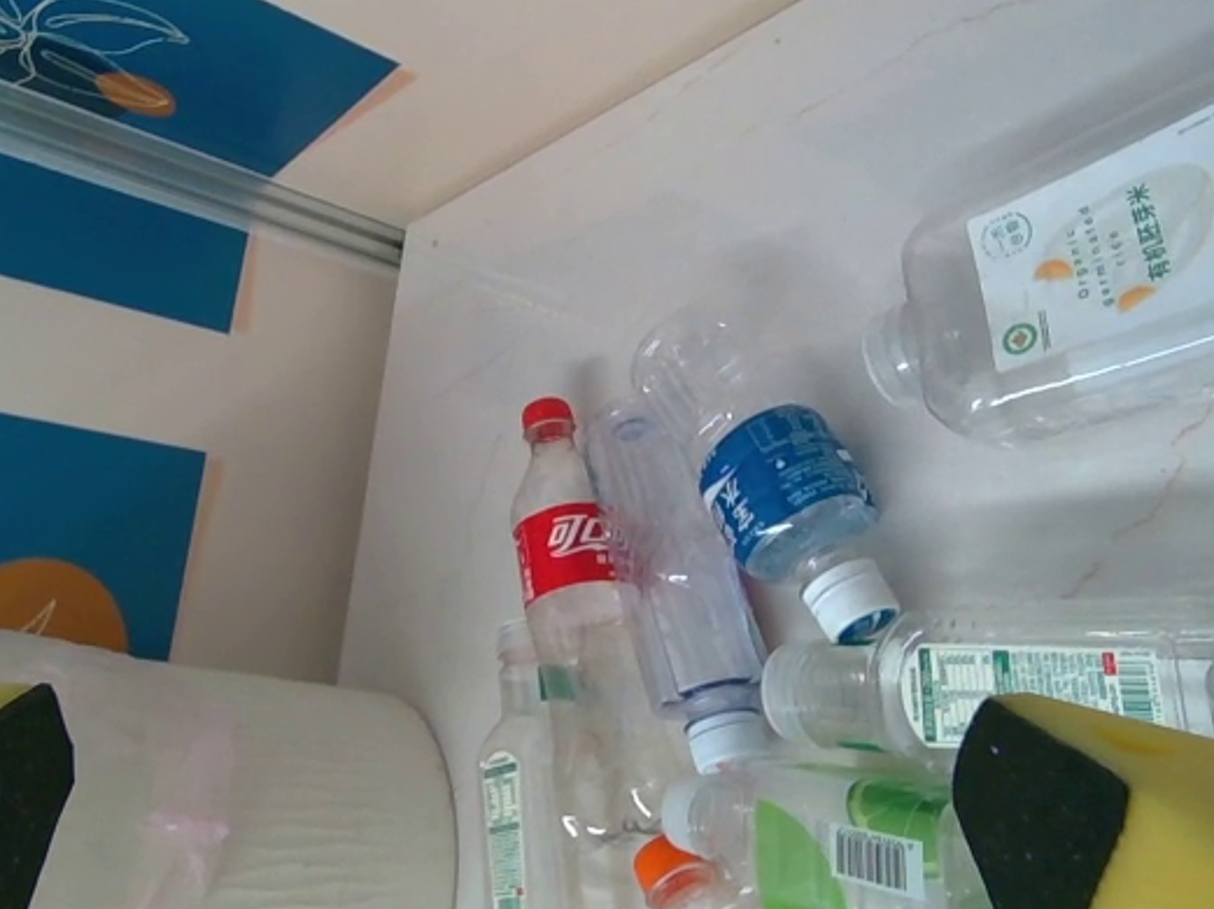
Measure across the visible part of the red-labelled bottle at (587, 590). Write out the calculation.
True size ~ 23.7 cm
Edge pixels: (550, 396), (633, 831)
Size in the image = sqrt((633 - 550)**2 + (831 - 396)**2) = 443 px
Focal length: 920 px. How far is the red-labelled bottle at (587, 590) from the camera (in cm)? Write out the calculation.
Depth = focal length * true size / size in the image = 920 * 23.7 / 443 = 49.2 cm
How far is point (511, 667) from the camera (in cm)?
50.1
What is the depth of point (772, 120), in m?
0.490
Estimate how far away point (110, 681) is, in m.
0.501
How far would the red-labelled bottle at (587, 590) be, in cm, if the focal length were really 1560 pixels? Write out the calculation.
Depth = focal length * true size / size in the image = 1560 * 23.7 / 443 = 83.5 cm
